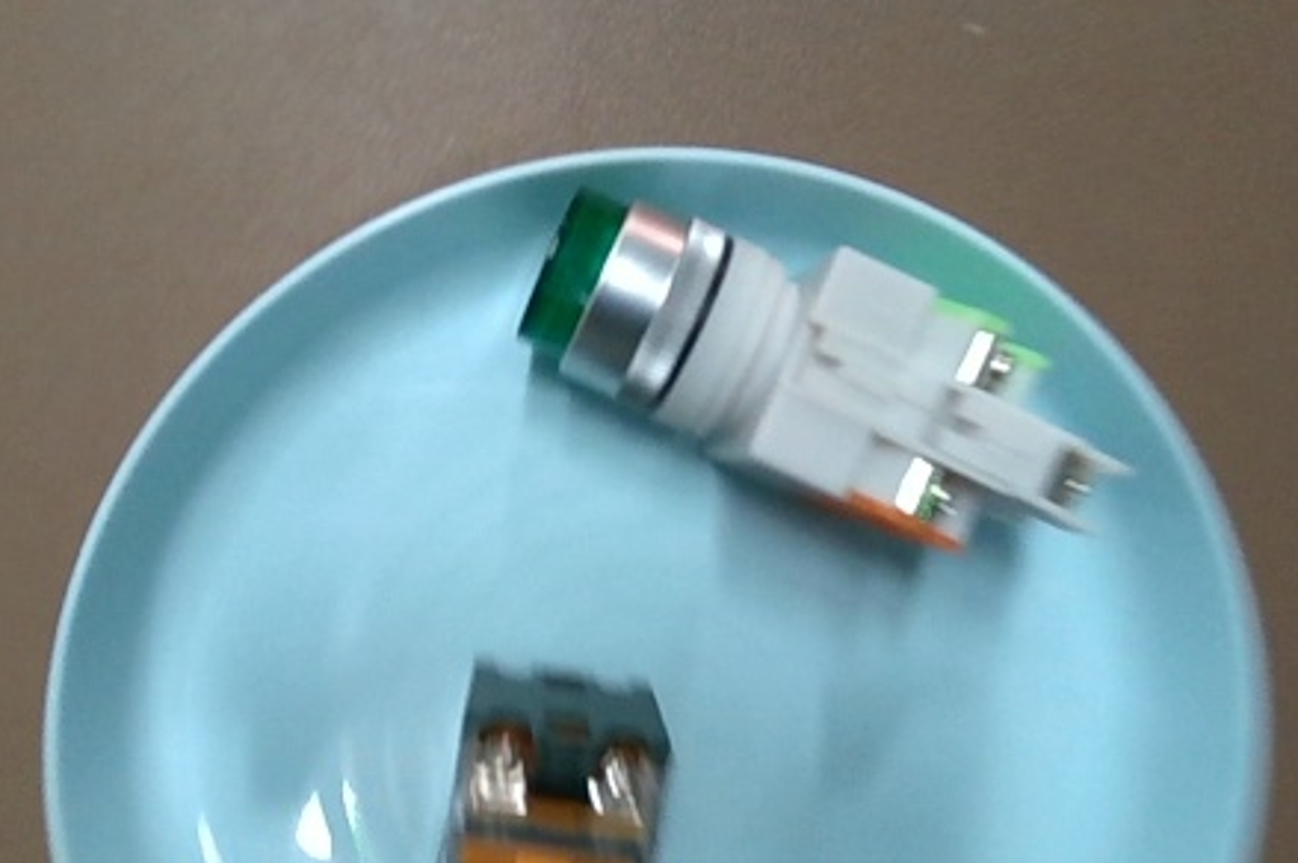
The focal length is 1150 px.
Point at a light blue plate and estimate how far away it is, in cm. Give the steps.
Pixel: (986, 758)
Edge pixels: (51, 690), (1263, 690)
Size in the image = 1263 - 51 = 1212 px
Actual size ~ 18.5 cm
Depth = focal length * actual size / size in the image = 1150 * 18.5 / 1212 = 17.6 cm
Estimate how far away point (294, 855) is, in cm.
19.0
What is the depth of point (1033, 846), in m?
0.193
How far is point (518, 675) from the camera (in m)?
0.183
